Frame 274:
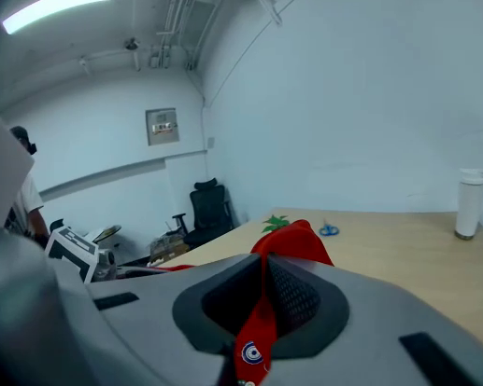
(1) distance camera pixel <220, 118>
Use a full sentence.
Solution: Pixel <220, 118> lies at roughly 1.648 m from the camera.
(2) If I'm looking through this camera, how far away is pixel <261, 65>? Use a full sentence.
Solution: From where the picture was taken, pixel <261, 65> is about 0.843 m away.
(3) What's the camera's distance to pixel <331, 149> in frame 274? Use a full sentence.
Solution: Pixel <331, 149> in frame 274 sits 0.616 m from the camera.
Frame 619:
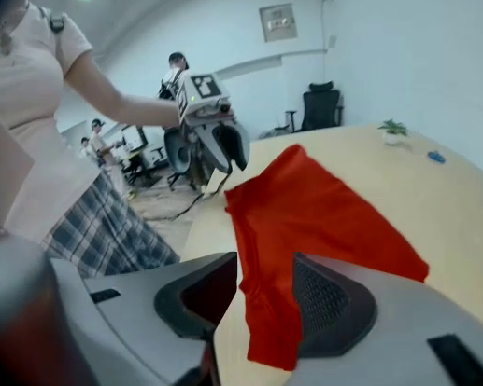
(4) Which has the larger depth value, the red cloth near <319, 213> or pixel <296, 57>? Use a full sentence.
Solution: Looking at the red cloth near <319, 213> and pixel <296, 57>, the one further back is pixel <296, 57>.
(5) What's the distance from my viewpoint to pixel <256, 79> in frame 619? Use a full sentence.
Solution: Measured from the camera, pixel <256, 79> in frame 619 is 1.729 m away.
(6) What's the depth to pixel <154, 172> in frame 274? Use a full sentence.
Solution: From where the picture was taken, pixel <154, 172> in frame 274 is about 1.925 m away.
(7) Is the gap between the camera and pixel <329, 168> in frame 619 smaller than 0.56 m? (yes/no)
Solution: Yes.
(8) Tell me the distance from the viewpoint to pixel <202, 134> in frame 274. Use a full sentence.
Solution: Pixel <202, 134> in frame 274 appears at a camera distance of 2.105 m.
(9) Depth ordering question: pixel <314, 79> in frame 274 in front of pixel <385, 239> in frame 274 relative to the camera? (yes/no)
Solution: No.
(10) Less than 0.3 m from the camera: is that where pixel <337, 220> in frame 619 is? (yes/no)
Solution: Yes.
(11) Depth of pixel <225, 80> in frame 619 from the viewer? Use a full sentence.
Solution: Measured from the camera, pixel <225, 80> in frame 619 is 1.840 m away.
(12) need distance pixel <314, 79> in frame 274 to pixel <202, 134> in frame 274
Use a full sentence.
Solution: The straight-line distance between pixel <314, 79> in frame 274 and pixel <202, 134> in frame 274 is 1.864 m.
